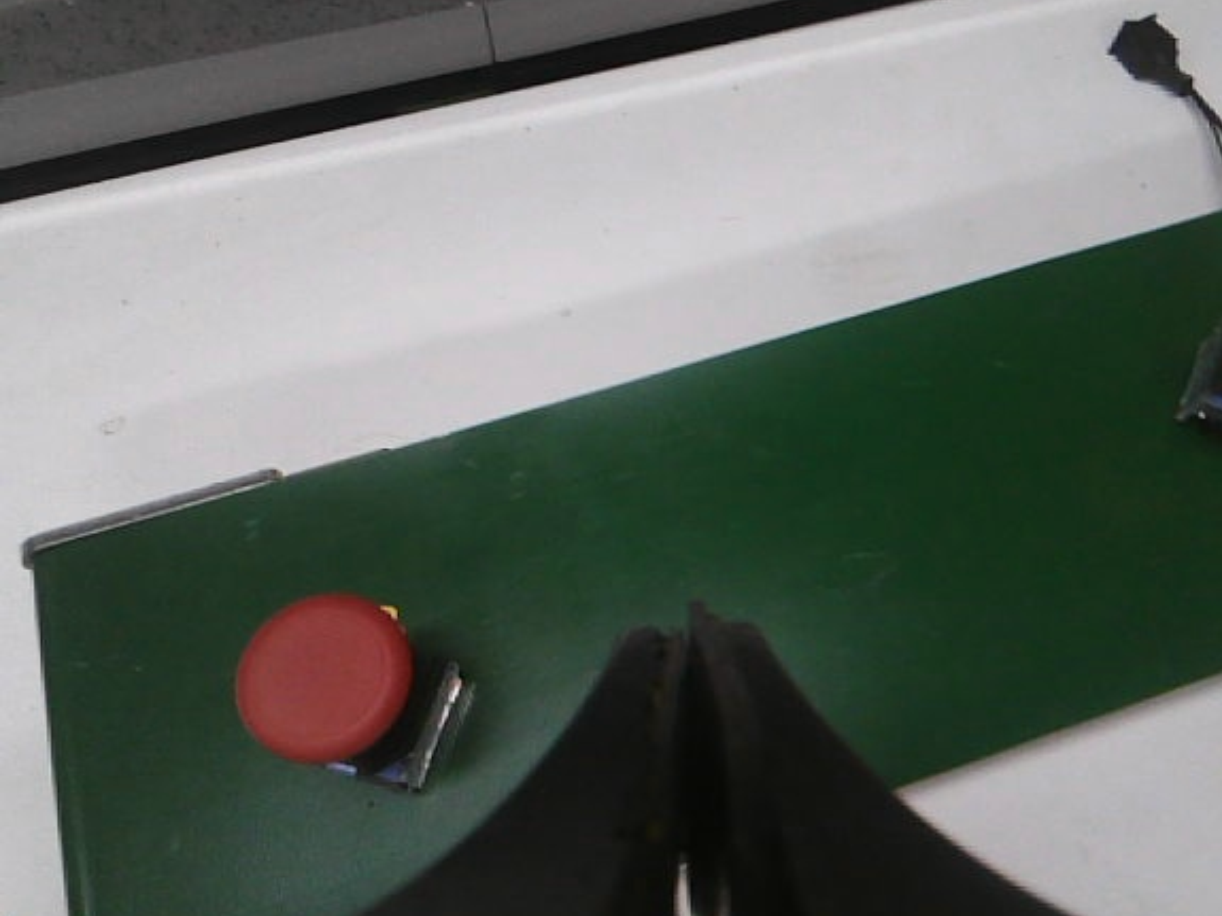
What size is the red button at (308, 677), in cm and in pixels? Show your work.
True size ≈ 4.1 cm
Opposite edges: (239, 677), (411, 677)
Size in pixels = 411 - 239 = 172 px
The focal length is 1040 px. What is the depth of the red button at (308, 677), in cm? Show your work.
Distance = focal length · true size / size in pixels = 1040 · 4.1 / 172 = 24.8 cm
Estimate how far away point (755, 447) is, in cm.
33.5
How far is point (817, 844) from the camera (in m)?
0.073
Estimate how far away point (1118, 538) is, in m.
0.325
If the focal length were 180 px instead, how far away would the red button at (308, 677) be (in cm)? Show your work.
Distance = focal length · true size / size in pixels = 180 · 4.1 / 172 = 4.3 cm
